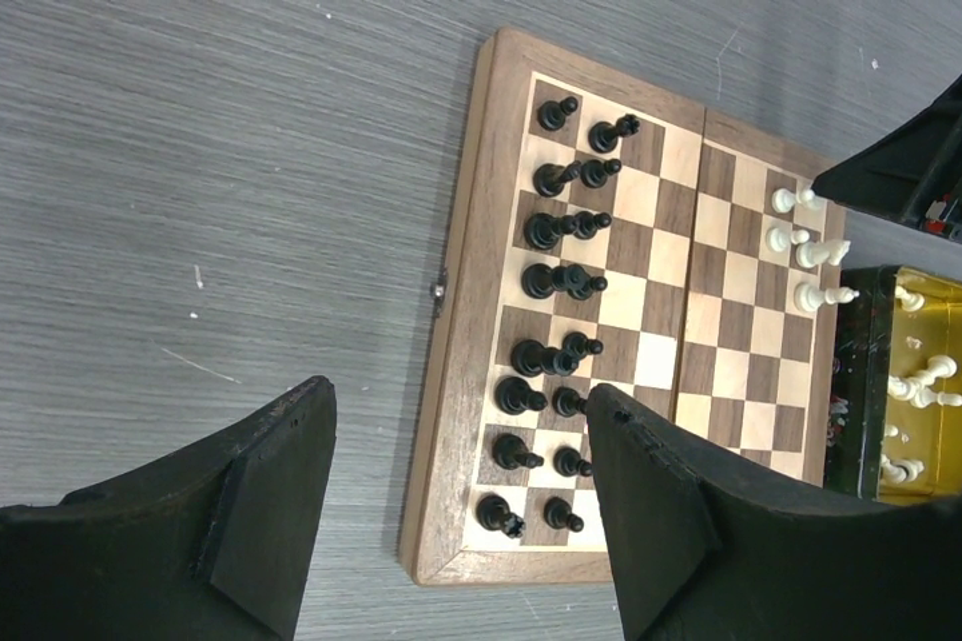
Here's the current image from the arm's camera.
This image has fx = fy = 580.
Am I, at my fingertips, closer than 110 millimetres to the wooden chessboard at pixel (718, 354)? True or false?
False

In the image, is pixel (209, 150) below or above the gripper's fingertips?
Above

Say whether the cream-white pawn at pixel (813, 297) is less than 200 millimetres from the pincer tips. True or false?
False

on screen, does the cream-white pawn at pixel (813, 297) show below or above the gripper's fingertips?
Above

